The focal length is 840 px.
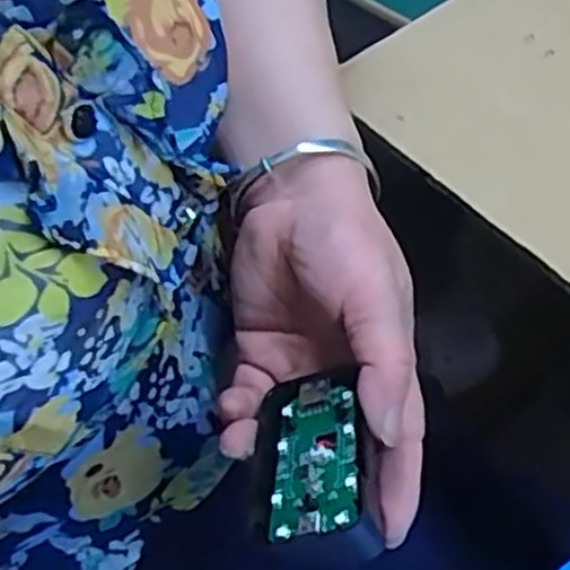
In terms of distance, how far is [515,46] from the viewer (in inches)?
16.56

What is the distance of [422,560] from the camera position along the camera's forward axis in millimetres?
489

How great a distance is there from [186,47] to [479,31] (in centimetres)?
19.1

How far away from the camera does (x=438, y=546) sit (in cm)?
49.7

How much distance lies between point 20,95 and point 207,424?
186 millimetres

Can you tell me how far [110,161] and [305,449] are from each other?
4.83 inches

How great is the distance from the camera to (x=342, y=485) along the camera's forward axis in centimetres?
29.0

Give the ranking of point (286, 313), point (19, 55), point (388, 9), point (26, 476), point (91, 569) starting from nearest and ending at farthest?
point (19, 55) → point (26, 476) → point (286, 313) → point (91, 569) → point (388, 9)

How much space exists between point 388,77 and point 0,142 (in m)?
0.217

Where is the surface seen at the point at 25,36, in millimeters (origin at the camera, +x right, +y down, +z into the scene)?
(-74, -71, 246)

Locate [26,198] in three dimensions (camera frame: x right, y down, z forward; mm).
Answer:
(-75, -25, 250)

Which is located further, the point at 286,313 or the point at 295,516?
the point at 286,313

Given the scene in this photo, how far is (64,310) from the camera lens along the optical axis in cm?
26.3

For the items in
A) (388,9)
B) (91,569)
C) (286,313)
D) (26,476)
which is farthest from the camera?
(388,9)

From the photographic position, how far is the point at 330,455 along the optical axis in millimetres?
300

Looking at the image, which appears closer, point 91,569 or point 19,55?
point 19,55

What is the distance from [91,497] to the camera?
0.364 meters

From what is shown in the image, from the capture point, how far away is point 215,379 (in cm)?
38.3

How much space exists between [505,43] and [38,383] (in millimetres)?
289

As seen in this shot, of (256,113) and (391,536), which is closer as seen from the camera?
(391,536)

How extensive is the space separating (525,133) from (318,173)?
0.118 m

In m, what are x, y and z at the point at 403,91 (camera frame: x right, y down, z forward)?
(0.058, -0.093, 0.403)

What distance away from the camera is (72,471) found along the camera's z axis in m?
0.353
